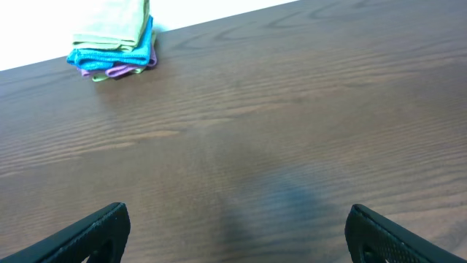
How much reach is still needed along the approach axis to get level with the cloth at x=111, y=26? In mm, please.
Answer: ~348 mm
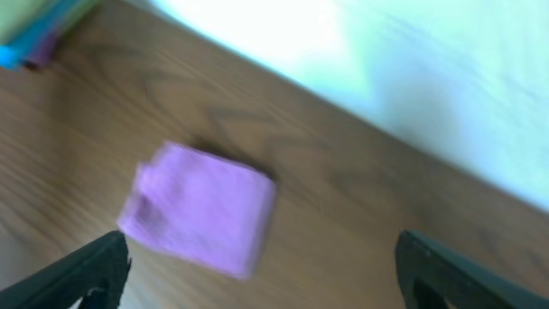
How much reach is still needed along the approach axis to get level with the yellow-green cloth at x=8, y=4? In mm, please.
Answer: ~310 mm
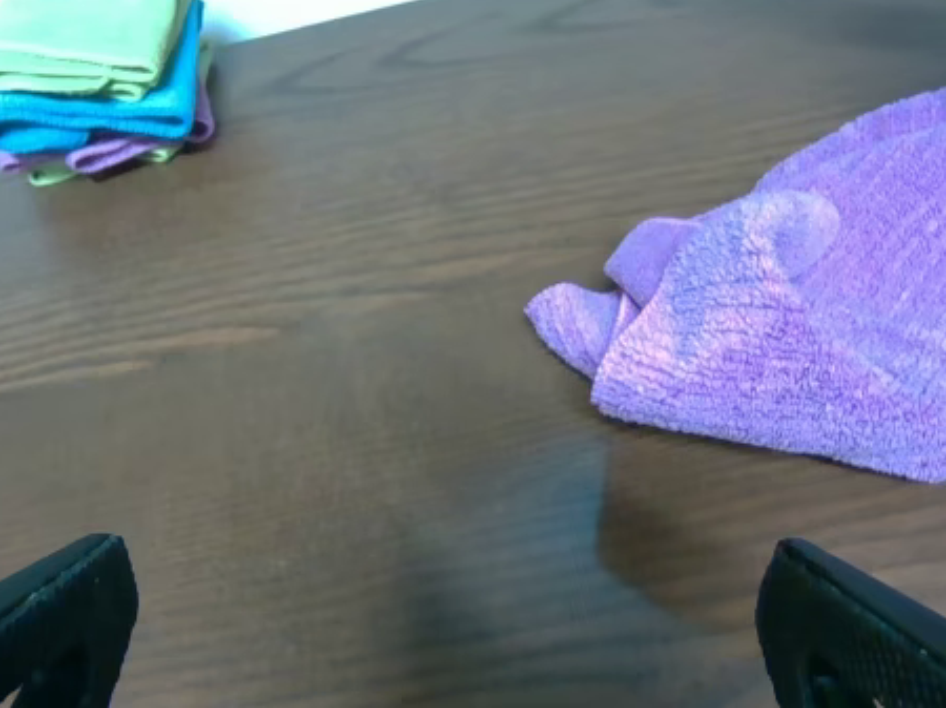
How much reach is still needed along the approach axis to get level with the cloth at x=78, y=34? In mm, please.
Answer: ~347 mm
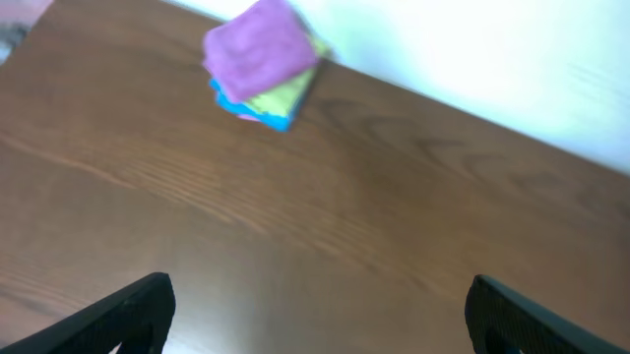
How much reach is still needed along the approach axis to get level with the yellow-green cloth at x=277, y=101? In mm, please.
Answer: ~438 mm
